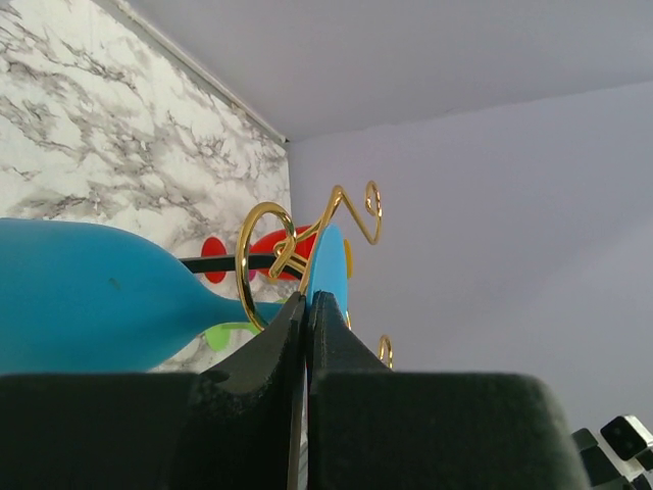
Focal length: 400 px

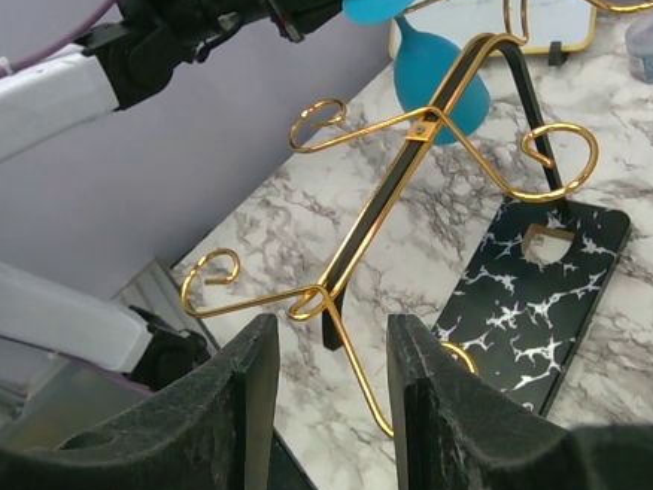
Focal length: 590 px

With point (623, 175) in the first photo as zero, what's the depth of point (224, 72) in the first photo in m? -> about -0.125 meters
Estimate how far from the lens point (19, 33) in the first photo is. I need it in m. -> about 0.361 meters
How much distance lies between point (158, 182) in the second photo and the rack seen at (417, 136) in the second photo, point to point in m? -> about 0.572 meters
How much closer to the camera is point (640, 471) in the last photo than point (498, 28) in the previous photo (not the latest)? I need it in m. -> 0.593 meters
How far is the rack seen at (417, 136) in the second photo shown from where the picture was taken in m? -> about 0.393 meters
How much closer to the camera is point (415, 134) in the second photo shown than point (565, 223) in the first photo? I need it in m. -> 0.455 meters
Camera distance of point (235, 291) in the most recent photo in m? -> about 0.816 meters
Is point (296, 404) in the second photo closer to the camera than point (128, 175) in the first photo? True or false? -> false
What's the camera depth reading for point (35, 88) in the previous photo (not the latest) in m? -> about 0.370 meters
